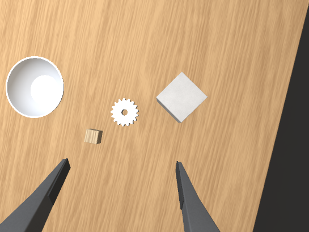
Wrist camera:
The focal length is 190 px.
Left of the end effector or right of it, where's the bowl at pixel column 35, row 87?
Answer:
Left.
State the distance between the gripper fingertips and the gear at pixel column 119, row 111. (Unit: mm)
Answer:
About 246 mm.
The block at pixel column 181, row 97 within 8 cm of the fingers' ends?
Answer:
No.
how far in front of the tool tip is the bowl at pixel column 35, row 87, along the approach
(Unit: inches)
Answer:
About 10.6 in.
